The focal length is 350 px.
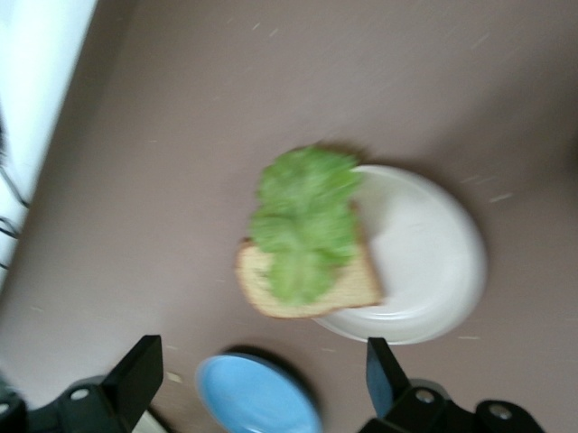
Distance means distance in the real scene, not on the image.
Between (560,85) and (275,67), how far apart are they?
229 millimetres

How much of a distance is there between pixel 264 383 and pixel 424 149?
38.8cm

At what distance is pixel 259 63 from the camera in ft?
1.092

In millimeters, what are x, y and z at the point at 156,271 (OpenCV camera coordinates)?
(-201, 80, 519)

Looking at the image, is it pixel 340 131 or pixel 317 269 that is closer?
pixel 340 131

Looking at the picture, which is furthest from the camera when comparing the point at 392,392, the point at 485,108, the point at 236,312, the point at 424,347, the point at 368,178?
the point at 236,312

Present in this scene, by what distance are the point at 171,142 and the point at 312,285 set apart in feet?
0.771

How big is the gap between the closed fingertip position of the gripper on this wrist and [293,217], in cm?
19.9

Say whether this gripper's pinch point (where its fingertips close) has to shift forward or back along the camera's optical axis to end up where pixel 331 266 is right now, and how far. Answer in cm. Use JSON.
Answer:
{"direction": "forward", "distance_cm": 19.3}

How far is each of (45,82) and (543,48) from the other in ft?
1.812

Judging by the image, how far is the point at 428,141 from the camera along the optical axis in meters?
0.301

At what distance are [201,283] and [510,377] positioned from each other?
38.3 cm

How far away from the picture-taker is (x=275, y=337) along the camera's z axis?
47.4 centimetres

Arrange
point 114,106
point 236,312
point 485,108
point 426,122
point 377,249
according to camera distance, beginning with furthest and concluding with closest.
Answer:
point 236,312 > point 114,106 > point 377,249 > point 426,122 > point 485,108

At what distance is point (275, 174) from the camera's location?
0.365 m

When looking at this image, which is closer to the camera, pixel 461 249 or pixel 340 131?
pixel 461 249

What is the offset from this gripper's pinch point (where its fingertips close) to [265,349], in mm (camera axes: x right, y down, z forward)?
(-25, 126, 327)

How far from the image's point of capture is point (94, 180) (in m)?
0.497

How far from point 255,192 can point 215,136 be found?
0.248 feet

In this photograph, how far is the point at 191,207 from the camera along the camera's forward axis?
441 millimetres

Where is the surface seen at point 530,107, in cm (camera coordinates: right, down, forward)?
(18.1, -8.4, 26.2)

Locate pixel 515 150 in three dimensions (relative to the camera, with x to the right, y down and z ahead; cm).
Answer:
(17.9, -5.4, 27.7)

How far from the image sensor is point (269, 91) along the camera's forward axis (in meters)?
0.341

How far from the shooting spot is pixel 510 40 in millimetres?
252

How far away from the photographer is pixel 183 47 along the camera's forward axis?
14.07 inches

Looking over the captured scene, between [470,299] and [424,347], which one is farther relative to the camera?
[424,347]

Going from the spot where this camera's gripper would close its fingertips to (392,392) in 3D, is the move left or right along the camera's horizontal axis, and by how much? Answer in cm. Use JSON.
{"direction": "right", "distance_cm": 4.4}
